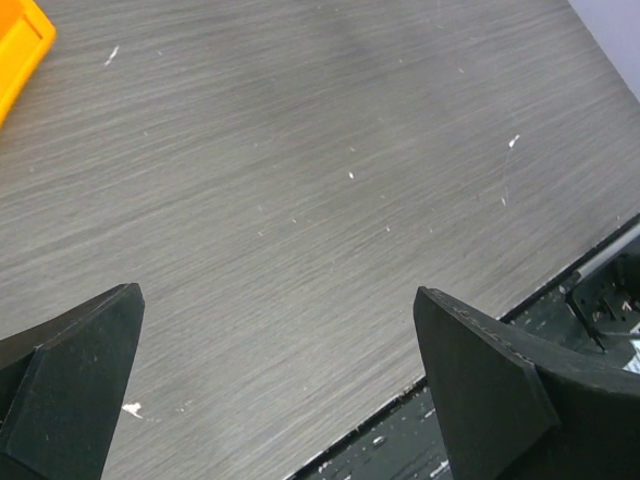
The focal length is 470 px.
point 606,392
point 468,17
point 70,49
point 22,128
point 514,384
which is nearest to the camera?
point 606,392

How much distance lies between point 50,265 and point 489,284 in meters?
0.396

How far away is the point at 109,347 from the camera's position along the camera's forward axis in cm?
11.8

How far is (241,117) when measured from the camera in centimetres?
42.7

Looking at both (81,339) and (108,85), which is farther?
(108,85)

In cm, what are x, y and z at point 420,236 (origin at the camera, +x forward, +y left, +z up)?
(46.6, -9.7, 0.3)

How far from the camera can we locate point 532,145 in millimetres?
581

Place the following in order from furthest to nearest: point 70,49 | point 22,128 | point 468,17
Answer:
point 468,17
point 70,49
point 22,128

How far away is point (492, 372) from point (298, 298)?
0.301 metres

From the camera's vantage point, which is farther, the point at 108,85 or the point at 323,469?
the point at 108,85

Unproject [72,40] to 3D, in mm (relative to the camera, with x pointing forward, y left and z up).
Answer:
(382, 211, 170)

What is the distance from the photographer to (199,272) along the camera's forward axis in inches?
14.35

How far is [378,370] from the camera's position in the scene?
40.2 cm

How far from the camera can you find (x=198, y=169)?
0.393m

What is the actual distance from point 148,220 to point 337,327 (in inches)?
7.01

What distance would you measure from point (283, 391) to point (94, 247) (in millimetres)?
180

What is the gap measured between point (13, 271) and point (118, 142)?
0.421 feet

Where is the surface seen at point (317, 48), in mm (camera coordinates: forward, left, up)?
(492, 4, 201)

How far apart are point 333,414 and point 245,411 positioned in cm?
7.2

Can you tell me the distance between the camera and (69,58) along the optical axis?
37.6 centimetres

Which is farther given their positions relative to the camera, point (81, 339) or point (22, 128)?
point (22, 128)

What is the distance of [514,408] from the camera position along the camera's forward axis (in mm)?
89

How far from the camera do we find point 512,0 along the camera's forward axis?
0.669m
